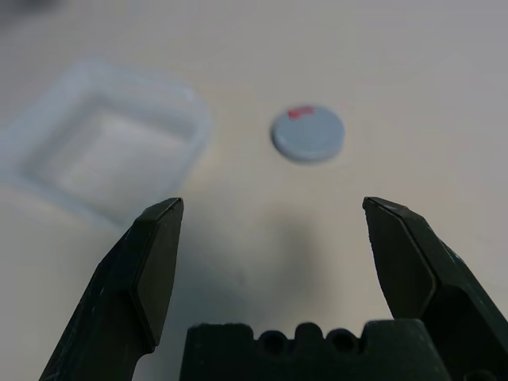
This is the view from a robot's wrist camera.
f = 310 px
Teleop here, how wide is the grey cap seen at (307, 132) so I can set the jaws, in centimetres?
5.4
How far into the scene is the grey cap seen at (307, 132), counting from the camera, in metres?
0.234
